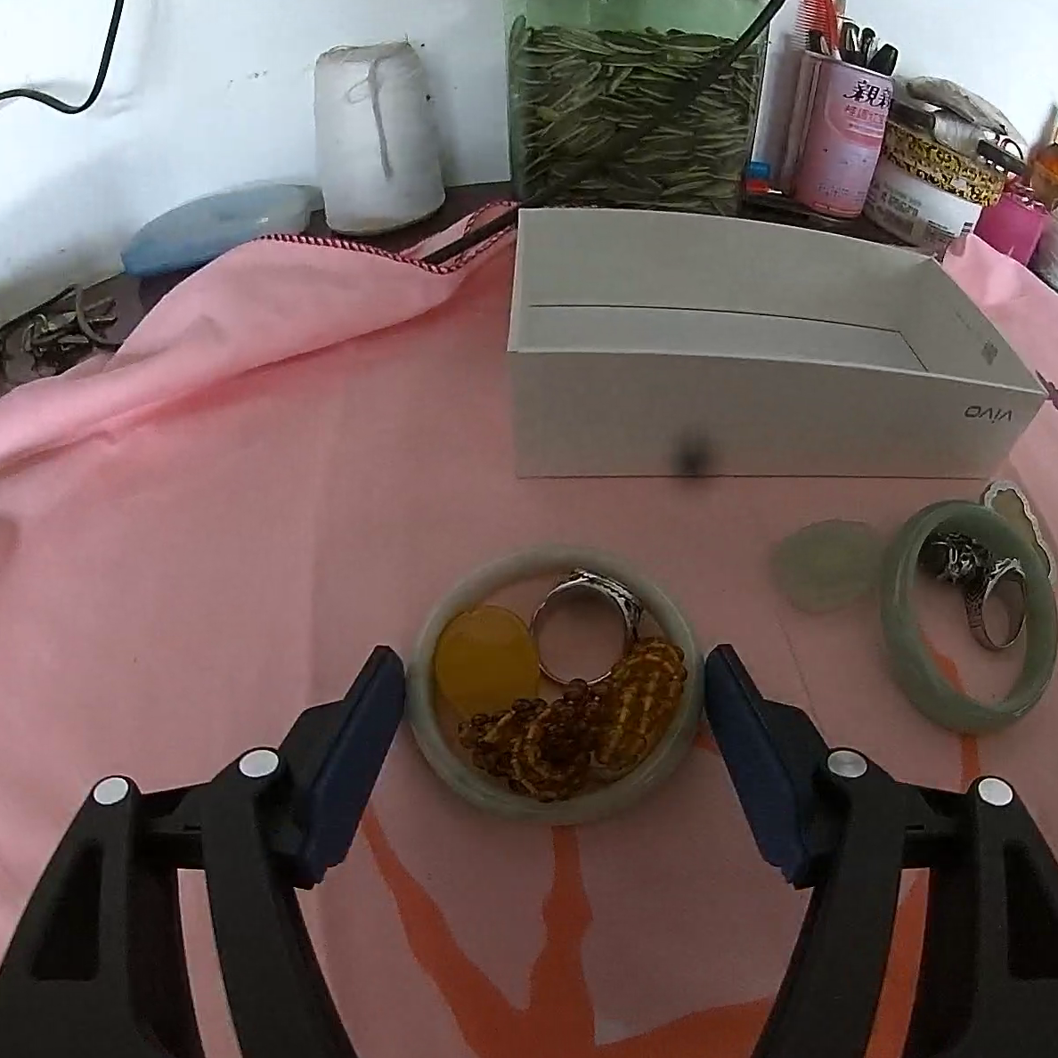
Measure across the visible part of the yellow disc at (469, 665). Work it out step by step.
True size ≈ 2.4 cm
Endpoints: (434, 679), (533, 642)
Size in the image = √((533 - 434)² + (679 - 642)²) = 106 px
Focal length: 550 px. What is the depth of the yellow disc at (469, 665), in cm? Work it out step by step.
Depth = focal length · true size / size in the image = 550 · 2.4 / 106 = 12.5 cm
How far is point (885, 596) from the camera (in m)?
0.129
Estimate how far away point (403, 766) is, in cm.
11.3
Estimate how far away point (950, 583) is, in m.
0.138
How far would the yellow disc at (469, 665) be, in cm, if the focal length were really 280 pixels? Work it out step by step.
Depth = focal length · true size / size in the image = 280 · 2.4 / 106 = 6.3 cm
